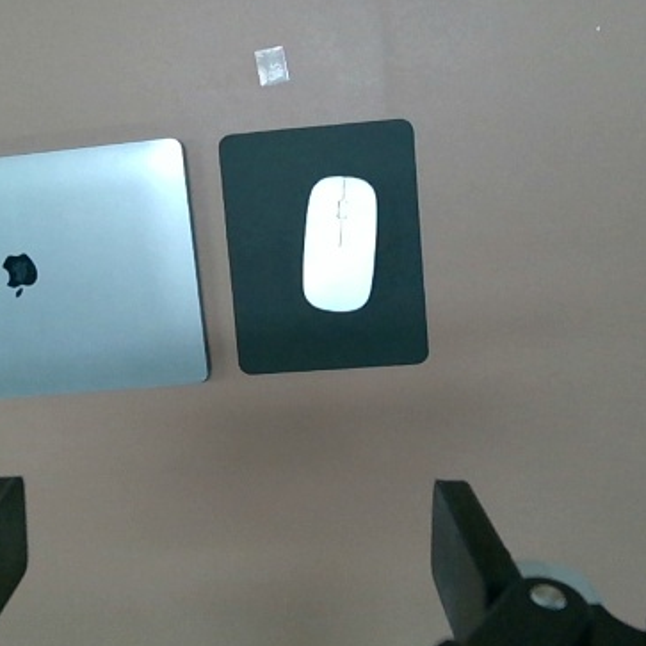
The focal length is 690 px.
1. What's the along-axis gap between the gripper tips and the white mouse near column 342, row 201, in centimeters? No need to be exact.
42 centimeters
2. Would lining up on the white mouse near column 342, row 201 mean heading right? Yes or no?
Yes
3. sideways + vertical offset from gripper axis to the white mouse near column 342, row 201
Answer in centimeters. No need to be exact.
7 centimeters to the right / 5 centimeters up
